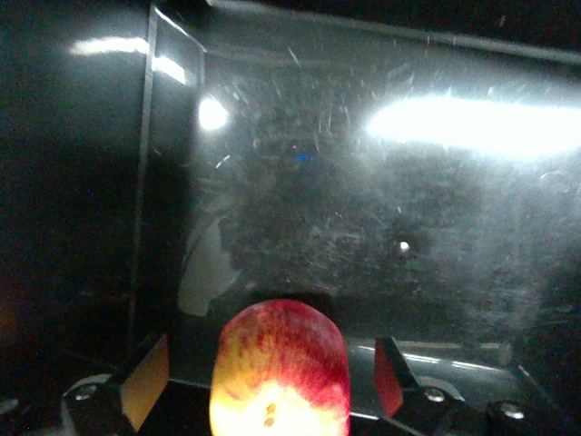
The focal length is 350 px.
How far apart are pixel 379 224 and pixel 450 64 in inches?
3.43

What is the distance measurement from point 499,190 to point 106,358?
0.232m

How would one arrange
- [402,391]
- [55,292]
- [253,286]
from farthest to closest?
[253,286] > [55,292] > [402,391]

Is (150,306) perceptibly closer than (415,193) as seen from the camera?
No

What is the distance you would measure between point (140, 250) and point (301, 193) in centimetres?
10.0

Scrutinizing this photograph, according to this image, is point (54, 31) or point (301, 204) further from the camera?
point (301, 204)

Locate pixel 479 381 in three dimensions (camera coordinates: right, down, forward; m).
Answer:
(0.110, 0.095, 0.207)

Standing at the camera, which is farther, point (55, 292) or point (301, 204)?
point (301, 204)

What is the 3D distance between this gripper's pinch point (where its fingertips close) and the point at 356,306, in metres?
0.061

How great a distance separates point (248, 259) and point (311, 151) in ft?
0.230

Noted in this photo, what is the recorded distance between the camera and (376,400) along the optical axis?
0.214 m

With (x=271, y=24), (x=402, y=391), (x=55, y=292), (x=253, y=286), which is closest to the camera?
(x=402, y=391)

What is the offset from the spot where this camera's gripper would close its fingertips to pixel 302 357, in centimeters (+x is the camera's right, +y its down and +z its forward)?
(1.4, -0.6, -1.8)

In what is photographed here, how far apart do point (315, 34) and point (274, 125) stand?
0.160 ft

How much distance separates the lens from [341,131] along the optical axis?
182 millimetres

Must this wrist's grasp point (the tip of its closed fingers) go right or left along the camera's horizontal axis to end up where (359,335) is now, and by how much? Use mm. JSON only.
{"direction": "right", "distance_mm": 49}

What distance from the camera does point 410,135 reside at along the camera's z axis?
18.0 centimetres

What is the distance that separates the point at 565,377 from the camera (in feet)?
0.663

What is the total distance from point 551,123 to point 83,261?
0.235 m

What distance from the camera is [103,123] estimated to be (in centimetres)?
15.5

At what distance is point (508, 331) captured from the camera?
0.199m

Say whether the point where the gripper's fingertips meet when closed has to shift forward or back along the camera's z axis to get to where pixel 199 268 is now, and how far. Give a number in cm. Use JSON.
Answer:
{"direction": "forward", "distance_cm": 4.0}

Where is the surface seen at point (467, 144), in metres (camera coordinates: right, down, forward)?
(0.089, -0.039, 0.179)

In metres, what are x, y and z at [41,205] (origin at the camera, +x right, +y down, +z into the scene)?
(-0.093, -0.006, 0.129)

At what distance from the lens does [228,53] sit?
178 mm

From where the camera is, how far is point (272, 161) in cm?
18.8

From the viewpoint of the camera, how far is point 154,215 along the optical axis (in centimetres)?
19.9
